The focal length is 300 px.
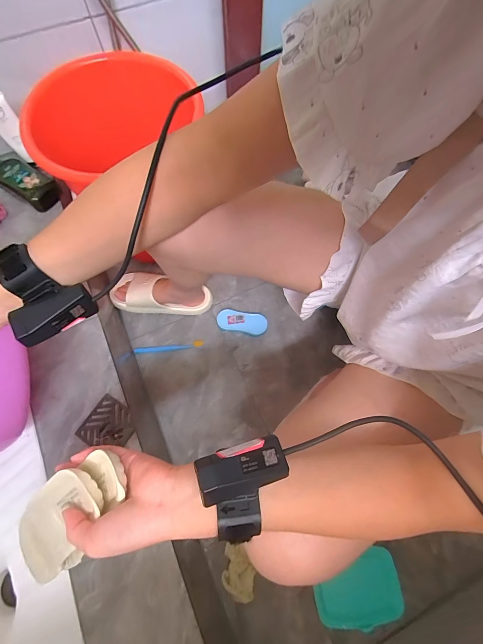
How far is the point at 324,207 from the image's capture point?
14.00 inches

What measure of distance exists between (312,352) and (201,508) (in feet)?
1.86

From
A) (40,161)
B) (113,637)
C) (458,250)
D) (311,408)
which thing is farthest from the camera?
(40,161)

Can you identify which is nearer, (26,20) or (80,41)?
(26,20)

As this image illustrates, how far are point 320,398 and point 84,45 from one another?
87.6 cm

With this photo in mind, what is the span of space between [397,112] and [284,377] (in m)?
0.62

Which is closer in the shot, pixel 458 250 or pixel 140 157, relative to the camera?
pixel 458 250

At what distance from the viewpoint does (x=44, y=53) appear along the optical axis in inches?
24.84

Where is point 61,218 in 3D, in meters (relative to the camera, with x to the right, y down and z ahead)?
(-0.167, -0.096, 0.275)

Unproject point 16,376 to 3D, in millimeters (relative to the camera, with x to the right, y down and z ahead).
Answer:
(-334, 81, 440)

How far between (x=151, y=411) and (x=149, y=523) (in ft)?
1.64

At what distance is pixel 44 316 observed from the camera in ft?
0.88

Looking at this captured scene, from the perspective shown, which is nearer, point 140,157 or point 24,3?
point 140,157

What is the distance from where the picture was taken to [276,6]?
622mm

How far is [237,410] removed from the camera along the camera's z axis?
72.7 centimetres

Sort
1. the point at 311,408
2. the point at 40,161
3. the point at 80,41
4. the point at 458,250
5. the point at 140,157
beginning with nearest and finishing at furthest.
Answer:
the point at 458,250, the point at 140,157, the point at 311,408, the point at 40,161, the point at 80,41

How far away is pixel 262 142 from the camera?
23.7 cm

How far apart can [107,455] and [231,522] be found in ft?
0.41

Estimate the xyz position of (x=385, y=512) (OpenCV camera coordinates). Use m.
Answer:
(0.121, 0.159, 0.248)

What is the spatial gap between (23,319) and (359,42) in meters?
0.32

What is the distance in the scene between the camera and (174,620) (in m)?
0.44

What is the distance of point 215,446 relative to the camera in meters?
0.68

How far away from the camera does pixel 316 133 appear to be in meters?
0.21
